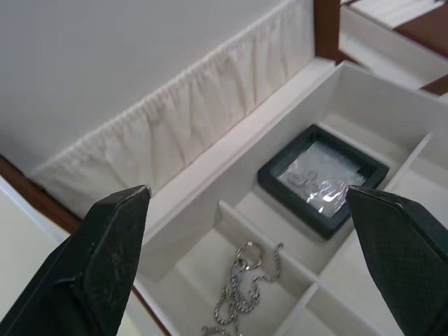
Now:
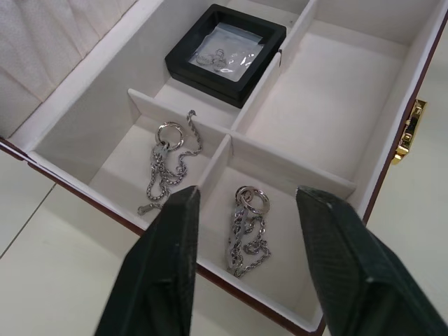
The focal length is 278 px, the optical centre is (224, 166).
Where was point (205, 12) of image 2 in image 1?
[304, 132]
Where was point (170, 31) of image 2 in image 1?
[270, 149]
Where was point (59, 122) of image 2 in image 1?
[154, 234]
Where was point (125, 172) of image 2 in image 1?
[197, 280]
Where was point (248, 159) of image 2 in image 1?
[330, 310]
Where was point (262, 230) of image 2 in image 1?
out of view
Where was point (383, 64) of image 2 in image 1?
out of view
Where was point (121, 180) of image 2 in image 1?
[191, 288]
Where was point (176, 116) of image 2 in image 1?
[262, 242]
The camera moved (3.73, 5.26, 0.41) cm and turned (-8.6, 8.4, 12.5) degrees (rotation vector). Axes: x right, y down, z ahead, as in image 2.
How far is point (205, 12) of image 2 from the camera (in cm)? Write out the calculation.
In image 1: (304, 132)
Lens distortion: small
With the camera's turn undone = (304, 132) rotated by (8.6, -8.4, -12.5) degrees = (250, 78)
Disparity in y = 78 - 12 = 66 px
Pixels from centre = 78 - 166 = -88 px
Depth = (focal length * move down - pixels from centre * move ahead) / disparity = (278 * 5.26 - (-88) * 0.41) / 66 = (1462.28 - (-36.08)) / 66 = 1498.36 / 66 = 22.7 cm
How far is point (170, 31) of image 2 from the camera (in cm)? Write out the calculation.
In image 1: (270, 149)
Lens distortion: small
With the camera's turn undone = (270, 149) rotated by (8.6, -8.4, -12.5) degrees = (220, 102)
Disparity in y = 102 - 31 = 71 px
Pixels from centre = 102 - 166 = -64 px
Depth = (focal length * move down - pixels from centre * move ahead) / disparity = (278 * 5.26 - (-64) * 0.41) / 71 = (1462.28 - (-26.24)) / 71 = 1488.52 / 71 = 21.0 cm
